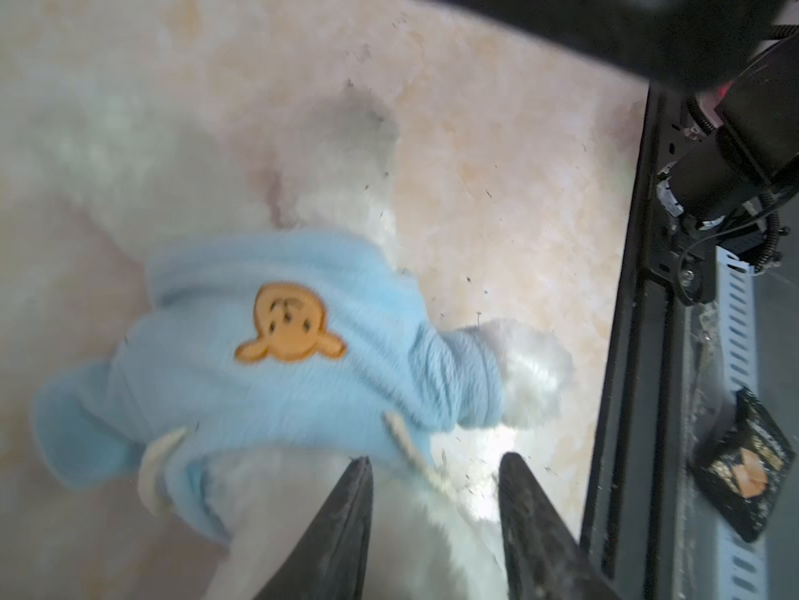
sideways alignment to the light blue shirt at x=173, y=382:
Left 3.7 inches.
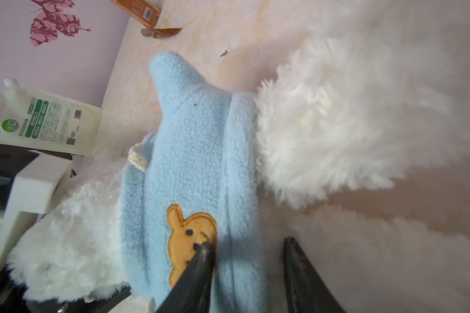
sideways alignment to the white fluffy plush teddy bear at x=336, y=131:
Right 1.2 inches.
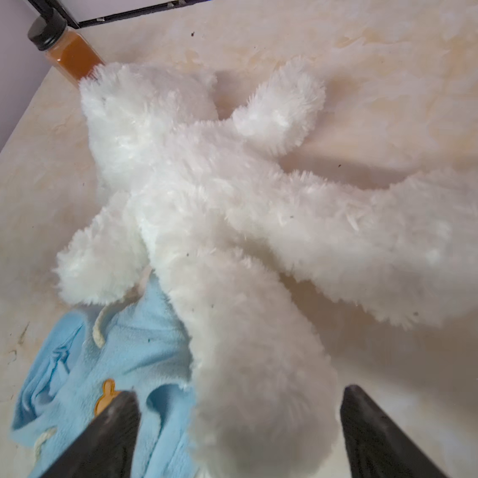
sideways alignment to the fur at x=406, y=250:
Right 3.0 inches.
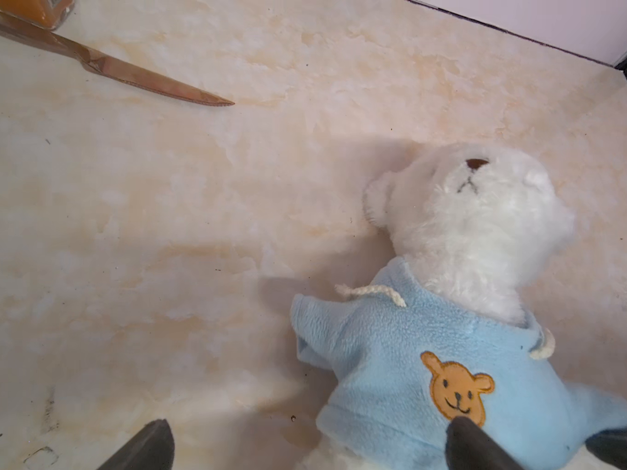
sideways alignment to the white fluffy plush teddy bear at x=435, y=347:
Right 2.8 inches.
